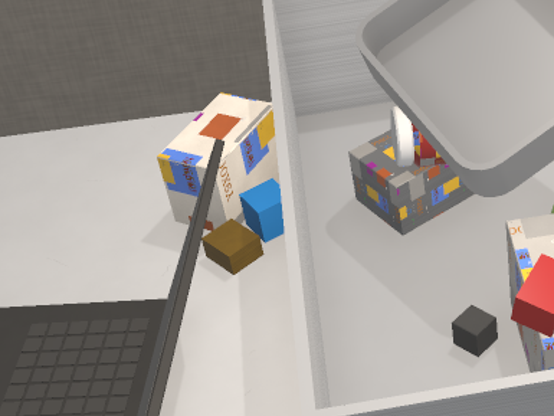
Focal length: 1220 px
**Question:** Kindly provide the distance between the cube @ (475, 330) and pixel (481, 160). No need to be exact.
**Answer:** roughly 15 cm

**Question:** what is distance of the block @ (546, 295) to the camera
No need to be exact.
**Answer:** roughly 89 cm

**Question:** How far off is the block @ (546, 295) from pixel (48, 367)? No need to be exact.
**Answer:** roughly 46 cm

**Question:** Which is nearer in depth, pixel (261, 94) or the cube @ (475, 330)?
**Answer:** the cube @ (475, 330)

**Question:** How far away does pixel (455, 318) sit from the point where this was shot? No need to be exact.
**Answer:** roughly 107 cm

